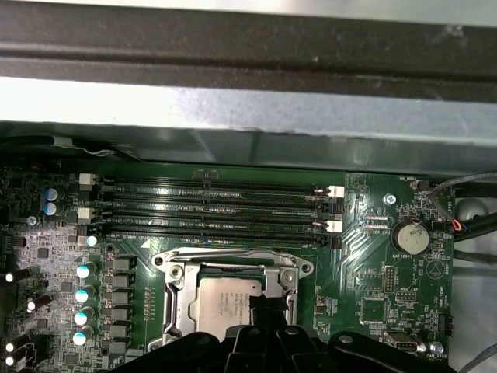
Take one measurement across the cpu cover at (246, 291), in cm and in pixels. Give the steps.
Actual size ≈ 8.3 cm
Opposite edges: (165, 296), (297, 289)
Apparent size = √((297 - 165)² + (296 - 289)²) = 132 px
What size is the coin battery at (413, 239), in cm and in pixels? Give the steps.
Actual size ≈ 2.3 cm
Opposite edges: (397, 223), (424, 250)
Apparent size = √((424 - 397)² + (250 - 223)²) = 38 px
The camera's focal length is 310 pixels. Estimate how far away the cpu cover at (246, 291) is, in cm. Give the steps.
Depth = focal length × actual size / apparent size = 310 × 8.3 / 132 = 19.5 cm
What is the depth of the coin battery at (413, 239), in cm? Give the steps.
Depth = focal length × actual size / apparent size = 310 × 2.3 / 38 = 18.8 cm
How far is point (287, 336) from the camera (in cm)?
10.9
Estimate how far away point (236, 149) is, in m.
0.141
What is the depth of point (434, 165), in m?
0.164
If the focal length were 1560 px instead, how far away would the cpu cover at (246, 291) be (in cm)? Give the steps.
Depth = focal length × actual size / apparent size = 1560 × 8.3 / 132 = 98.1 cm
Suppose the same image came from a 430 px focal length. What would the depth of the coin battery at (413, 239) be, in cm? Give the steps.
Depth = focal length × actual size / apparent size = 430 × 2.3 / 38 = 26.0 cm
